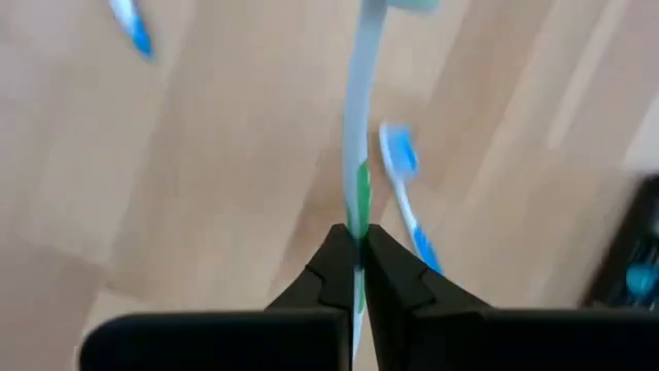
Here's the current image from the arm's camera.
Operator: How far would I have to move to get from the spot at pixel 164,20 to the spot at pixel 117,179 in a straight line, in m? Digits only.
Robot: 0.091
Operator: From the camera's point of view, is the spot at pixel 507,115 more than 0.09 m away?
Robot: yes
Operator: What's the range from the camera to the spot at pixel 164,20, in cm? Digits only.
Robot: 17.7
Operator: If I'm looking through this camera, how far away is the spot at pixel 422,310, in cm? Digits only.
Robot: 5.8
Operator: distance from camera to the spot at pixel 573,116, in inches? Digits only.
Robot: 8.4
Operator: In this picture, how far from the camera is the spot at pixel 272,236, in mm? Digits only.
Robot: 202
